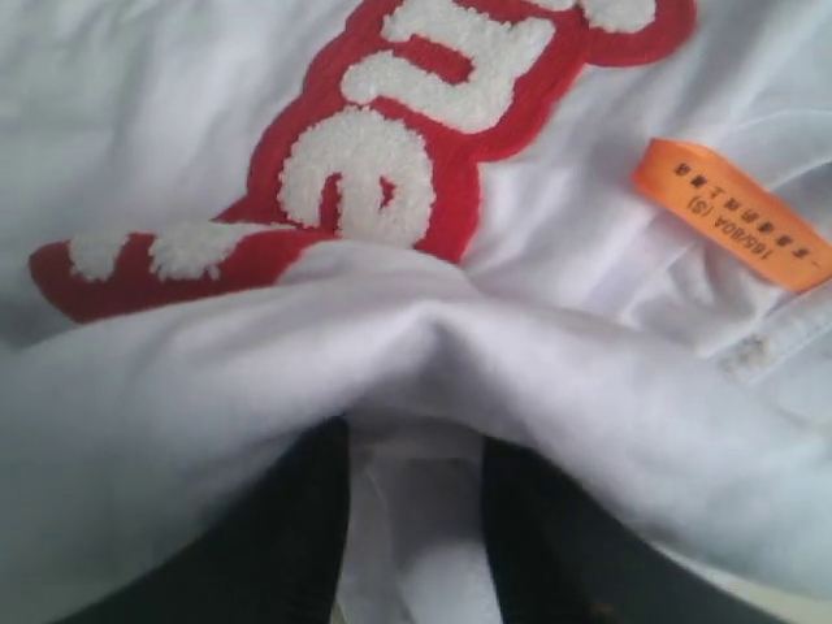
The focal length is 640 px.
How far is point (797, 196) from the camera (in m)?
0.153
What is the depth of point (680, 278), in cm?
15.5
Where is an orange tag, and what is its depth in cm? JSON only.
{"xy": [683, 176], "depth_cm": 14.3}
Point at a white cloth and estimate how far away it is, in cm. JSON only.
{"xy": [593, 337], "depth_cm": 10.3}
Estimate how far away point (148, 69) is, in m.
0.191
